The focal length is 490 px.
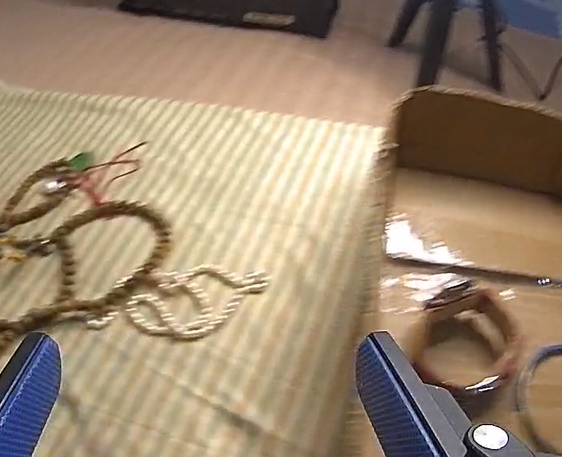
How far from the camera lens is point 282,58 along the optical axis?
1.357 feet

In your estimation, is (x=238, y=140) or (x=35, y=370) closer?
(x=35, y=370)

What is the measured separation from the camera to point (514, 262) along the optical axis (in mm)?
268

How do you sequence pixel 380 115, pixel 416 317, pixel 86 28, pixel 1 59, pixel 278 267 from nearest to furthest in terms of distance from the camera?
pixel 416 317 < pixel 278 267 < pixel 380 115 < pixel 1 59 < pixel 86 28

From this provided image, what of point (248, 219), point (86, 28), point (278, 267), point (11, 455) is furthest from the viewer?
point (86, 28)

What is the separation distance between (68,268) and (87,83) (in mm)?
195

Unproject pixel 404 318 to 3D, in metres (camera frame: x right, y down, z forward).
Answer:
(0.065, 0.046, 0.246)

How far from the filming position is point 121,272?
0.262 meters

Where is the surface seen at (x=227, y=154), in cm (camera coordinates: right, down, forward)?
(-3.6, -5.0, 32.5)

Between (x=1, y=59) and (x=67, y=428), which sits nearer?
(x=67, y=428)

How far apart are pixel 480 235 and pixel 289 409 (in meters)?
0.152

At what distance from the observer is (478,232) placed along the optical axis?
28.0 centimetres

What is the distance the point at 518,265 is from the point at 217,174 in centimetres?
19.7

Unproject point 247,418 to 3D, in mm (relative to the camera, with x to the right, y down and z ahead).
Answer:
(-13, 87, 214)

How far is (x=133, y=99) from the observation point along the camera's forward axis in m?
0.358

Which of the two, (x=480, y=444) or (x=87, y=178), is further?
(x=87, y=178)

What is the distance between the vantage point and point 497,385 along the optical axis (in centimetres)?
20.6

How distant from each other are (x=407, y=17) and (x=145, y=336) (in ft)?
1.157

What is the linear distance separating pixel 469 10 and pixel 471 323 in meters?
0.449

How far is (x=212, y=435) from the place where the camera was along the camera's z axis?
8.20 inches

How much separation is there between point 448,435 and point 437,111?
239mm

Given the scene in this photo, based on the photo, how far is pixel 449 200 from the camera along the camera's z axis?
29.7 centimetres

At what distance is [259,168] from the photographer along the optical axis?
0.317 metres
